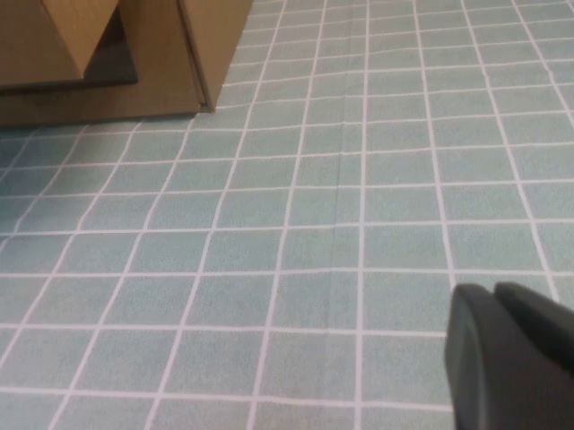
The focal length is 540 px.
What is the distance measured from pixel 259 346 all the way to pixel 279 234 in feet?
0.265

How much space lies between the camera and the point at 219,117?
0.444 m

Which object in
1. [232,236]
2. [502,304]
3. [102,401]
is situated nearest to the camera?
[502,304]

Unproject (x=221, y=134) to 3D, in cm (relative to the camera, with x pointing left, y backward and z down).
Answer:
(4.6, -42.5, -6.8)

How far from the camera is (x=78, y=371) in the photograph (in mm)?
277

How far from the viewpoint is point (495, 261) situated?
287 mm

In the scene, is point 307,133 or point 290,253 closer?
point 290,253

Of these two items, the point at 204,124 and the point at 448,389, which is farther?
the point at 204,124

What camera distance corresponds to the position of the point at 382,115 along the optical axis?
0.410m

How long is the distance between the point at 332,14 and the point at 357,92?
16.6cm

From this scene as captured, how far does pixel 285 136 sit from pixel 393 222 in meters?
0.126

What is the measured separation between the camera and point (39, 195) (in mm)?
401

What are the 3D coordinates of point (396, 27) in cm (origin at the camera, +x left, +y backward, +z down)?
(-11.1, -51.9, -18.5)

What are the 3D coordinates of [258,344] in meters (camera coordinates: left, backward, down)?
(0.011, -0.271, 0.062)

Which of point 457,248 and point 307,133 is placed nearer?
point 457,248

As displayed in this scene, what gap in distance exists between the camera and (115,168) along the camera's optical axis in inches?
16.23

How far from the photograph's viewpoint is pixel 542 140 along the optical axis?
35.8 cm

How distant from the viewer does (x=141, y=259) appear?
33.2cm

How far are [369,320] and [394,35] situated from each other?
331mm

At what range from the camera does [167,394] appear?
258 millimetres

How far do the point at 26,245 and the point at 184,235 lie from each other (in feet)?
0.354

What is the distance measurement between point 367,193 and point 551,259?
4.38 inches

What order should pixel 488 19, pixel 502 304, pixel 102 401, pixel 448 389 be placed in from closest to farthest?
1. pixel 502 304
2. pixel 448 389
3. pixel 102 401
4. pixel 488 19
